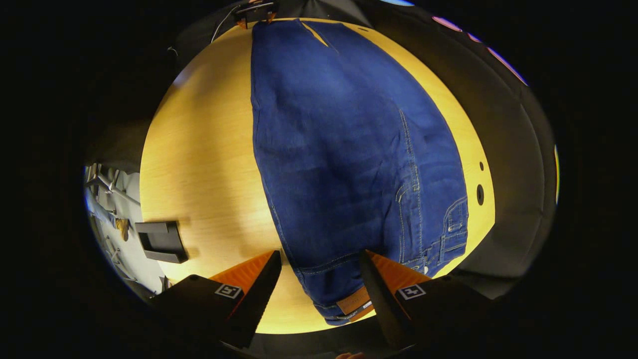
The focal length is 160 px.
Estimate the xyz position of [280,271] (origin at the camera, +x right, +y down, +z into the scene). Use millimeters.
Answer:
(-41, 104, 139)

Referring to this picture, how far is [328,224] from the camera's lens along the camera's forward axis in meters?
0.144

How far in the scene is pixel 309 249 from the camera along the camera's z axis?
0.451 ft

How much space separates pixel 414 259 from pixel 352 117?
0.679 ft

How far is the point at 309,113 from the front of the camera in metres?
0.159

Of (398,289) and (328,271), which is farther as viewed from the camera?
(328,271)

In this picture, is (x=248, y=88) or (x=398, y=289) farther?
(x=248, y=88)

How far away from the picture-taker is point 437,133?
196 millimetres

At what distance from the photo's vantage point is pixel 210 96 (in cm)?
14.6

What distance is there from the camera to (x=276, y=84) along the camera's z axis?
157 millimetres

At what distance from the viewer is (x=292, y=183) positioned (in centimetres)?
14.5

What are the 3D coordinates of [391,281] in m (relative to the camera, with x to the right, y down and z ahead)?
(0.047, 0.074, 0.080)

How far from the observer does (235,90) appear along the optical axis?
154mm

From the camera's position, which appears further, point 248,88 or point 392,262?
point 248,88

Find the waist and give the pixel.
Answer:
[344, 304]

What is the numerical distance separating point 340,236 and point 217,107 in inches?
8.72

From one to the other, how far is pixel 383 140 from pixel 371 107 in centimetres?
5.4

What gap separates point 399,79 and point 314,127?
22.2 cm
